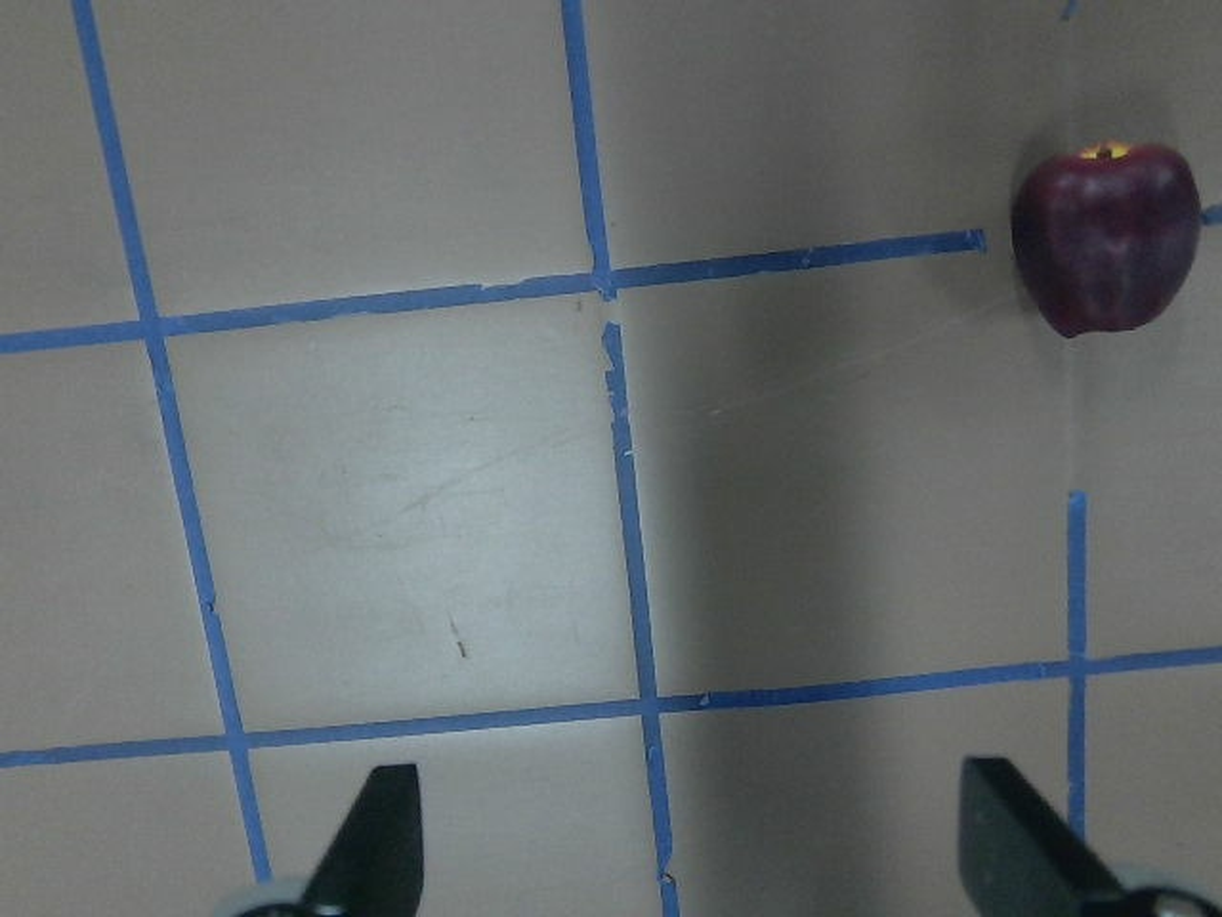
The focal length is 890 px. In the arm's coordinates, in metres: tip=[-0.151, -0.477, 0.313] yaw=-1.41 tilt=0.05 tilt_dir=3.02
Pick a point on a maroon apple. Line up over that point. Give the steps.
Maroon apple: at (1104, 218)
Spot straight below the gripper: (651, 475)
Offset right in the picture ~ 0.197 m
Offset up in the picture ~ 0.122 m
Picture right, in the arm's axes = (cos(yaw), sin(yaw)) = (cos(-1.41), sin(-1.41)) = (0.160, -0.987)
Picture up, in the arm's axes = (-sin(yaw), cos(yaw)) = (0.987, 0.160)
Move = offset right * picture right + offset up * picture up = 0.197 * (0.160, -0.987) + 0.122 * (0.987, 0.160) = (0.152, -0.175) m
Goal = tip + move = (-0.151, -0.477) + (0.152, -0.175) = (0.001, -0.652) m
Distance to move = sqrt(0.152**2 + (-0.175)**2) = 0.232 m
Lined up before the move (within 0.02 m)? 0.232 >= 0.02, so no
